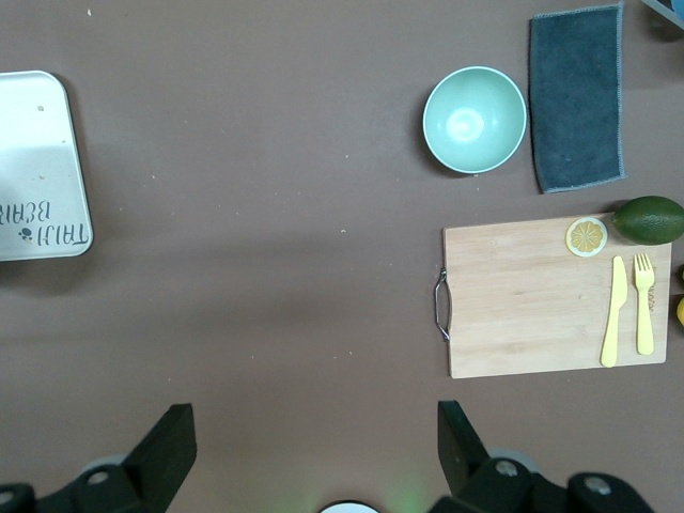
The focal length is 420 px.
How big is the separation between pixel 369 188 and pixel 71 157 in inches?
17.23

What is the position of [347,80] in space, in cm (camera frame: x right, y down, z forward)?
(0.5, -24.6, 57.2)

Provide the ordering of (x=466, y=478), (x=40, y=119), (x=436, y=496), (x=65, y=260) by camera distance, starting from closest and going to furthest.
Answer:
1. (x=466, y=478)
2. (x=40, y=119)
3. (x=65, y=260)
4. (x=436, y=496)

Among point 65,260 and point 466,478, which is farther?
point 65,260

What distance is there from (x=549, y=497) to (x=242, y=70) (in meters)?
0.602

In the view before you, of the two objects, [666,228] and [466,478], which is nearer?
[466,478]

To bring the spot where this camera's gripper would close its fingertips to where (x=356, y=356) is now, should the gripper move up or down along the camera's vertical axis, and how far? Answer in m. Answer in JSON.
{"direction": "down", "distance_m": 0.095}

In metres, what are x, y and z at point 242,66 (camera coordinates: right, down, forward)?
(-0.142, -0.266, 0.571)

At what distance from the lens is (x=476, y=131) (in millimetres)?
576

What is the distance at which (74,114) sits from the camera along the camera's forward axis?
1.937ft

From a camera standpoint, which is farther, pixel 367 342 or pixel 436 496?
pixel 436 496

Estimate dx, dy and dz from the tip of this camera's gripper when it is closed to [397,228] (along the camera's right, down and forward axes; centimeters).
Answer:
(8.8, -10.4, 44.7)

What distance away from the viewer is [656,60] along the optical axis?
1.846 feet

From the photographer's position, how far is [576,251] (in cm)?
60.3

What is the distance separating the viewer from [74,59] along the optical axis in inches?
22.67

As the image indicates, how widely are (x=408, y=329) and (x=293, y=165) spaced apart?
303mm

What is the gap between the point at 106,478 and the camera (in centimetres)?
10.3

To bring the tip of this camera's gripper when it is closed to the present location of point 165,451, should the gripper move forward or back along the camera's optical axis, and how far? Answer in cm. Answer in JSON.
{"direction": "back", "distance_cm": 4.0}

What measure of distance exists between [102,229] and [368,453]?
21.73 inches

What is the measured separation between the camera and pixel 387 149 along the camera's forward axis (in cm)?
58.9

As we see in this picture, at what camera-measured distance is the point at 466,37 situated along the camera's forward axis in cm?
56.0

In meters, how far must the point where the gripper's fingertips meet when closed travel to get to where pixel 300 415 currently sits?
0.549

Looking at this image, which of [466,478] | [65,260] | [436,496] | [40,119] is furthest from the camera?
[436,496]

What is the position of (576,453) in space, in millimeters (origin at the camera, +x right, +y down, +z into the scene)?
(382, 322, 673)

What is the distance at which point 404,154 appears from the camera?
590 millimetres

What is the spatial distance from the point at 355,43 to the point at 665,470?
830 millimetres

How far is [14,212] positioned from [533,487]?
0.759 metres
